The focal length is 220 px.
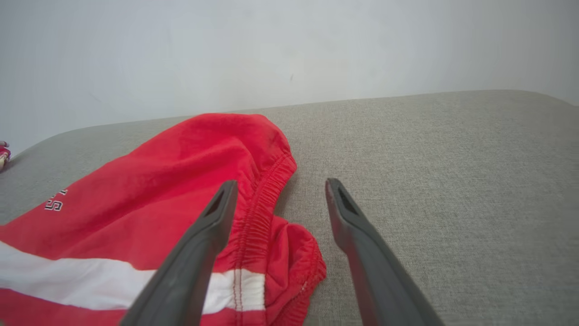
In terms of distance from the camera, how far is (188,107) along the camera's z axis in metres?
0.58

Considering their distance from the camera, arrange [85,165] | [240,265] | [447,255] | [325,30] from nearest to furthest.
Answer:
[240,265] < [447,255] < [85,165] < [325,30]

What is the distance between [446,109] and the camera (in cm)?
29.7

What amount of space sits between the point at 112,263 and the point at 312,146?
8.02 inches

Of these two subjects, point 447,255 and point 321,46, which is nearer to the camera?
point 447,255

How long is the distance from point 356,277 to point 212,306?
0.08m

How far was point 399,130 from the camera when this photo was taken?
261 millimetres

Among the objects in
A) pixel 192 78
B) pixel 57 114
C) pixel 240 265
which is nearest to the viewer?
pixel 240 265

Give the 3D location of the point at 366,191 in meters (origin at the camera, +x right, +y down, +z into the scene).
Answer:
(0.067, 0.025, 0.191)

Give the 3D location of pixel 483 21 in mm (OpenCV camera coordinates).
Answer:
(369, -267, 397)

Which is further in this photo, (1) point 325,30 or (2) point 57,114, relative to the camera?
(2) point 57,114

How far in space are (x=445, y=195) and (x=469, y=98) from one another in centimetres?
23.9

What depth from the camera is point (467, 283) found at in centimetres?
13.0

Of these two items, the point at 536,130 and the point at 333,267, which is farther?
the point at 536,130

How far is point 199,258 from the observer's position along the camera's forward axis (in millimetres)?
68

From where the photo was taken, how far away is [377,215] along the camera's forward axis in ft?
0.56

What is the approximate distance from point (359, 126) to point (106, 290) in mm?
284

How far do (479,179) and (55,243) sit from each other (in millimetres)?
357

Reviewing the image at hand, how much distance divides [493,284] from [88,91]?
85.9cm

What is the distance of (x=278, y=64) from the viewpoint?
0.49m

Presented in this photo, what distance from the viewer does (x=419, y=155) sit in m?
0.22

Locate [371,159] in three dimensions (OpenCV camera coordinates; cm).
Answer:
(8.4, -0.4, 22.3)

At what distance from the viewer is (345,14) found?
421 millimetres
